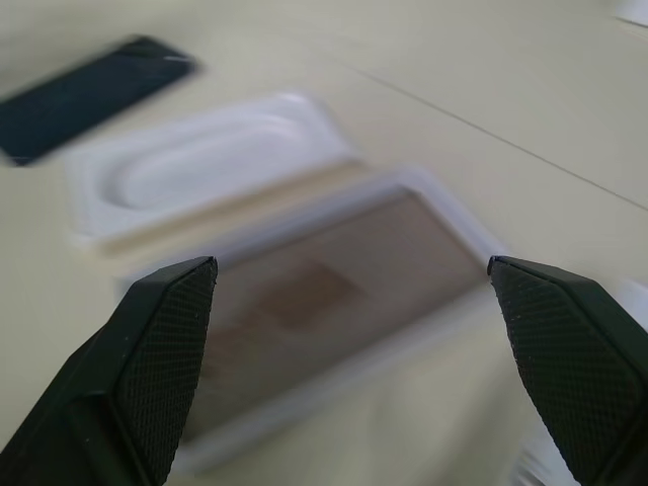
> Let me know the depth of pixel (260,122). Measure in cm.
29.3 centimetres.
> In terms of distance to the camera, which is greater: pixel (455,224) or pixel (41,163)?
Pixel (41,163).
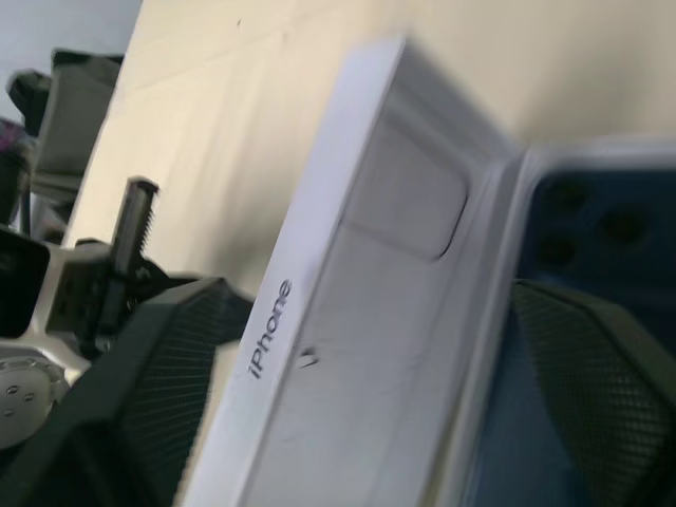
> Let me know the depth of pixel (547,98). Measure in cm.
16.1 centimetres.
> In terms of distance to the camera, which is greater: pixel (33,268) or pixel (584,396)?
Pixel (33,268).
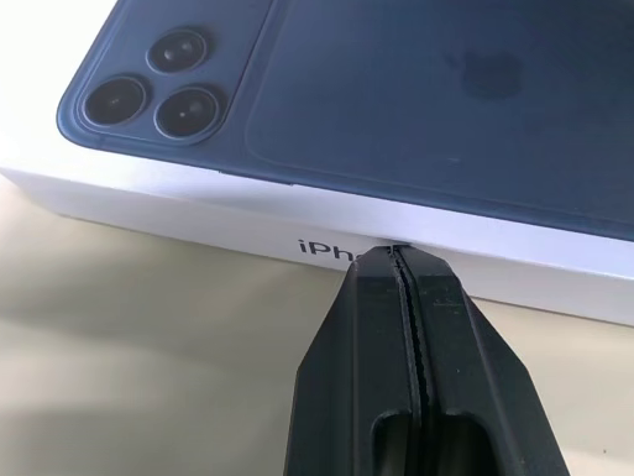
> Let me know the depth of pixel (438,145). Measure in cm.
9.8 centimetres.
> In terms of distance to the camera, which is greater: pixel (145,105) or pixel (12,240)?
Pixel (12,240).
